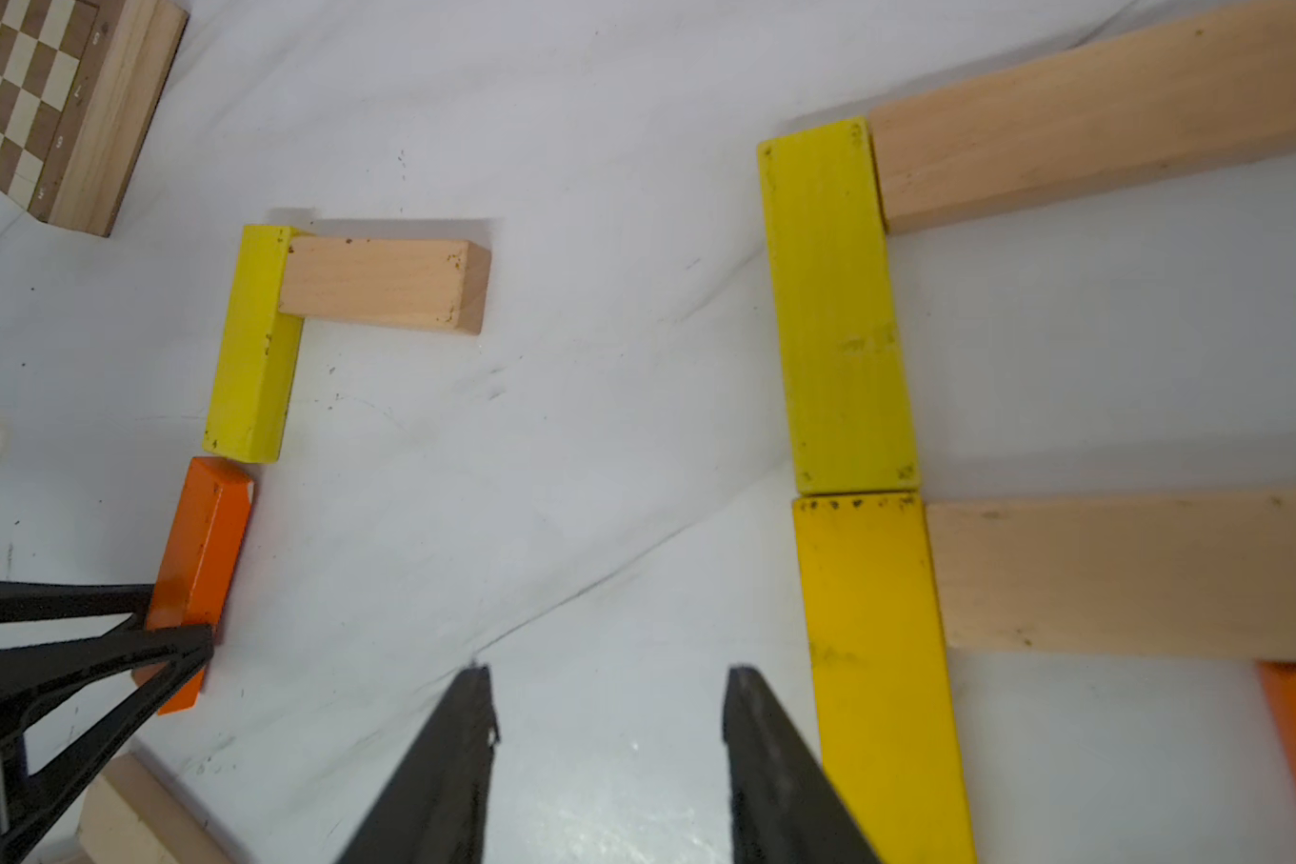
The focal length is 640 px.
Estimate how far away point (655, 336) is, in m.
0.20
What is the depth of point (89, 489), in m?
0.31
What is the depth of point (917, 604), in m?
0.15
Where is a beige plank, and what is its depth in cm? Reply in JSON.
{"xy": [1242, 82], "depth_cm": 13.4}
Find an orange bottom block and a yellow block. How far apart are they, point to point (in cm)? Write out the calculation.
Orange bottom block: at (219, 487), depth ≈ 24.7 cm
Yellow block: at (828, 253), depth ≈ 16.5 cm
Gap across the image ≈ 21.9 cm
Depth gap = 24.7 - 16.5 = 8.2 cm
Total distance = √(gap across the image² + depth gap²) = √(21.9² + 8.2²) = 23.4 cm
